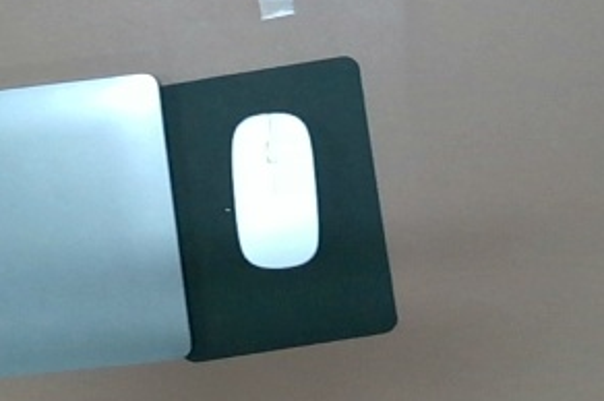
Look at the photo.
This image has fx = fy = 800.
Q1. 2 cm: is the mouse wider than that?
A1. yes

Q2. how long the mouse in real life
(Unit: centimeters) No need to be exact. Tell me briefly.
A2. Estimated 11 cm.

